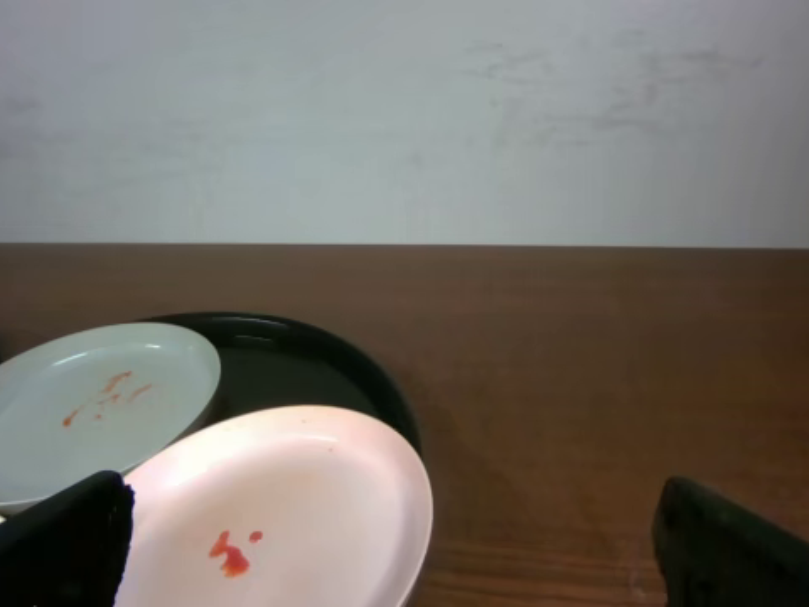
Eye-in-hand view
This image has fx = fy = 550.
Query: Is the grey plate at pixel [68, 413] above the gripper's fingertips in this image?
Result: Yes.
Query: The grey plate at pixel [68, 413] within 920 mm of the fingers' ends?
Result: Yes.
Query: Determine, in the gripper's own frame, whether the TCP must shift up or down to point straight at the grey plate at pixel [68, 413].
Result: Down.
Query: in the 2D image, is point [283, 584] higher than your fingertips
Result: No.
